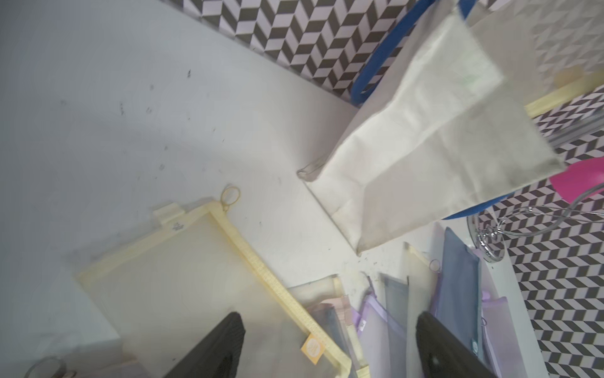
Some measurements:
fingertip approach distance the bag at (424, 147): 16 cm
TCP correction for the bag at (424, 147): right by 11 cm, up by 3 cm
